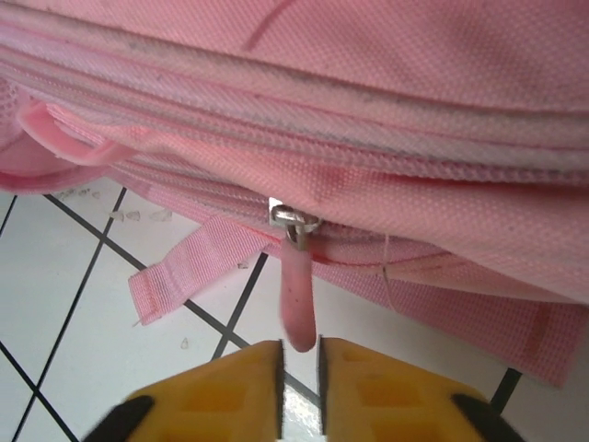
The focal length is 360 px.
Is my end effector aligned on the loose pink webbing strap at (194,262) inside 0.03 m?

no

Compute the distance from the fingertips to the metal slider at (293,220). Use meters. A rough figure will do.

0.04 m

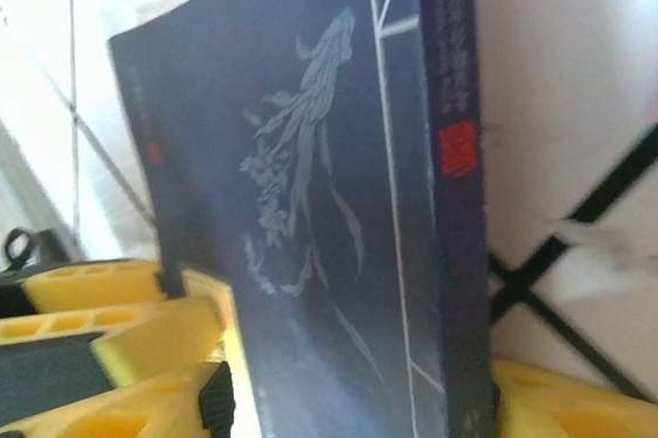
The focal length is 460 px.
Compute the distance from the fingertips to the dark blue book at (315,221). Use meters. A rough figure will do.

0.03 m

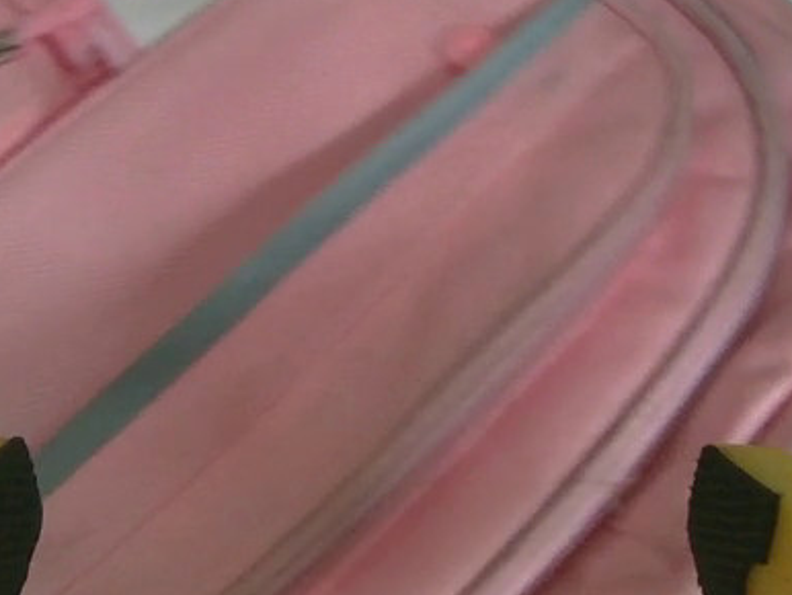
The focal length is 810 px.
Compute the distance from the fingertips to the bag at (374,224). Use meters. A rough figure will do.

0.11 m

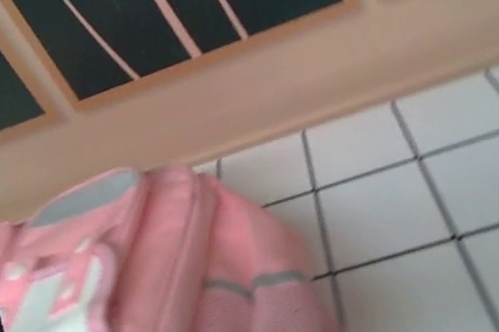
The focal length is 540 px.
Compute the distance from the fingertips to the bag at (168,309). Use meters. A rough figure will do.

0.22 m

